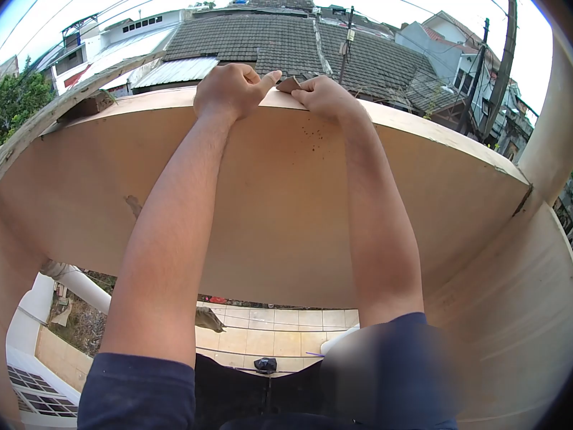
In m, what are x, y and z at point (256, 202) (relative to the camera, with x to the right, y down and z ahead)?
(-0.069, -0.029, 0.499)

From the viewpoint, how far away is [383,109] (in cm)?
39.8

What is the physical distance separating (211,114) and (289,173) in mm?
200

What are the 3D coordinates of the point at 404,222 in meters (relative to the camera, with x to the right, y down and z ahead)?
(0.149, 0.010, 0.247)

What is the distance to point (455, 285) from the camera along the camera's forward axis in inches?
31.14

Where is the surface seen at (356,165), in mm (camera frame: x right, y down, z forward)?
(92, -64, 273)

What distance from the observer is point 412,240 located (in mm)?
243

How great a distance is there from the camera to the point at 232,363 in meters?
2.419

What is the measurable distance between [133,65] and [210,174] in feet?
1.951

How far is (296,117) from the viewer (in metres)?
0.330

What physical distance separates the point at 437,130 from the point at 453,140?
0.154 ft

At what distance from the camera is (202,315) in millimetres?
1363

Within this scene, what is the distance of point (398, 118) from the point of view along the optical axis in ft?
1.229

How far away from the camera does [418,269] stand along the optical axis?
23.8 centimetres

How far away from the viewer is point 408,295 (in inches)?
8.97
